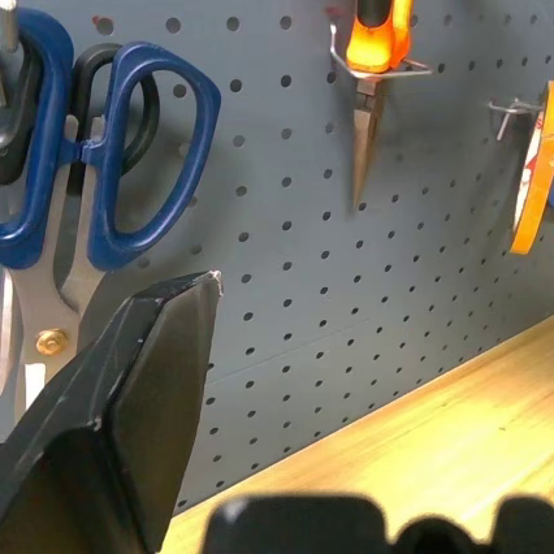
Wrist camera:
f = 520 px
Q1. Pushing the scissors from its left side in the image, would it travel toward the middle or the edge of the photo?
A1. The middle

Q2. If the robot turns its camera a little to the right, does the scissors move toward the middle of the view?
A2. No

Q3. If the photo were rotated 180 degrees, which side would the blue handle end up on, right or left?
A3. Right

Q4. Which side edge of the image, right or left, would the blue handle reach first if pushed sideways along the shortest route out?
A4. Left

